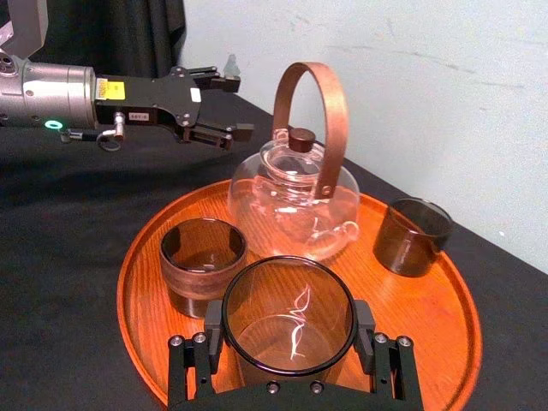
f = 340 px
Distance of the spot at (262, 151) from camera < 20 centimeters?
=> No.
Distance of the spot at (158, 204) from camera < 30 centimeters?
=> No.
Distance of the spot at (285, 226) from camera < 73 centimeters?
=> Yes.
